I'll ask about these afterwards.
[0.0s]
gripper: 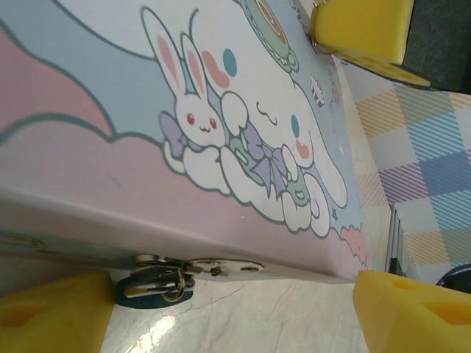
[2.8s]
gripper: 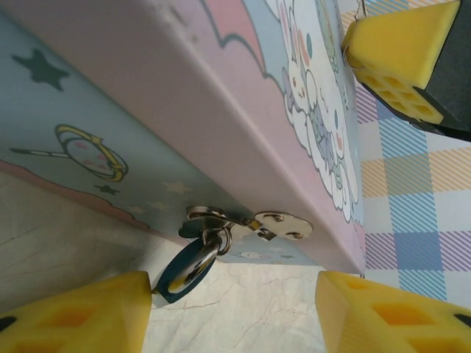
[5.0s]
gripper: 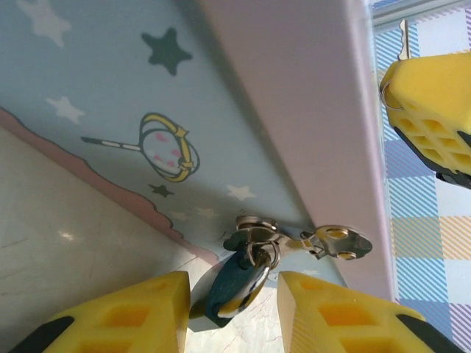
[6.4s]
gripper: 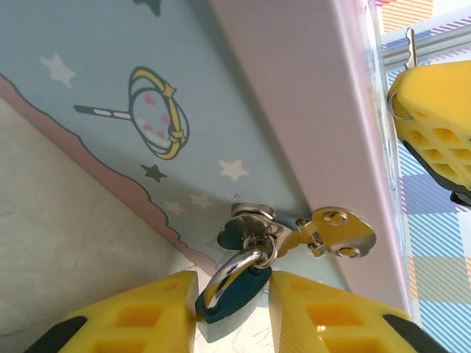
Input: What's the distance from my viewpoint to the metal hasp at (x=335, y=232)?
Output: 6.9 cm.
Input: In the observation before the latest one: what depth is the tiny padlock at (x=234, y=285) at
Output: 8.6 cm.
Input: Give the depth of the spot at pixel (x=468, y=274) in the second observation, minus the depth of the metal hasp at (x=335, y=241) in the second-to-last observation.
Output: 52.8 cm.
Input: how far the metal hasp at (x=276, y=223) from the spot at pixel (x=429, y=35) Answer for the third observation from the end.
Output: 11.1 cm.
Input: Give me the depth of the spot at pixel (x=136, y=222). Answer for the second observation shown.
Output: 10.5 cm.
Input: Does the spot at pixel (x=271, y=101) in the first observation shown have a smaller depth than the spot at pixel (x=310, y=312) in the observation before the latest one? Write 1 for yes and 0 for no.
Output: 0
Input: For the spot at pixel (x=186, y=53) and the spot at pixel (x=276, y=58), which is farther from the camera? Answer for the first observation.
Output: The spot at pixel (x=276, y=58).
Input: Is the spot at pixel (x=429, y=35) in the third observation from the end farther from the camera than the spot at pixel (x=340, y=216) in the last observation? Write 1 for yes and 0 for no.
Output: 1
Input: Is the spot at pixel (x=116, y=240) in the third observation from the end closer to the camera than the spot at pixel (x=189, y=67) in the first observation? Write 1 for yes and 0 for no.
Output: 0
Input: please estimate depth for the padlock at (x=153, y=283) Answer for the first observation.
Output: 8.2 cm.
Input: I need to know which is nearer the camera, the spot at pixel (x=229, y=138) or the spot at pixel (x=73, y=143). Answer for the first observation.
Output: The spot at pixel (x=73, y=143).
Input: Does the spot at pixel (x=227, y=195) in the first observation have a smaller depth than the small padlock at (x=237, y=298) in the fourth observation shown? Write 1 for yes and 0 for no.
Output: 1
